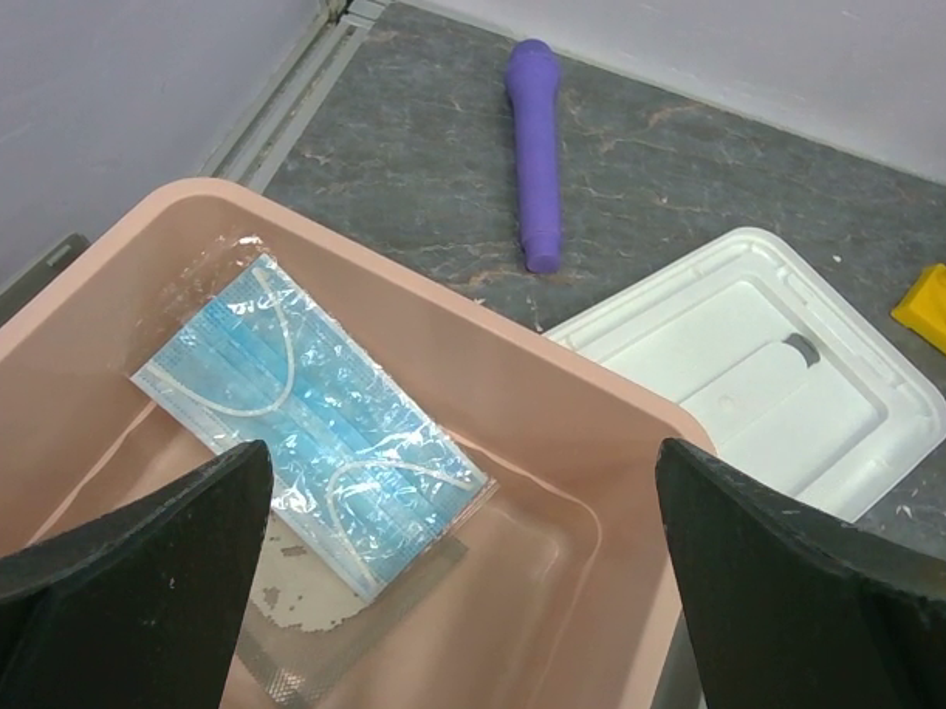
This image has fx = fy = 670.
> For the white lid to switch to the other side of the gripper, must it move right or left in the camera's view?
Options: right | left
left
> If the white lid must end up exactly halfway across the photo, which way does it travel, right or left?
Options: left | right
left
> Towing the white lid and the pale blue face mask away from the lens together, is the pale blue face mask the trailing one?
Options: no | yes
yes
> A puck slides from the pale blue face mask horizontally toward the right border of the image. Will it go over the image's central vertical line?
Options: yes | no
yes
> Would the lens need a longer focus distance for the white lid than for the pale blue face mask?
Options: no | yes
yes
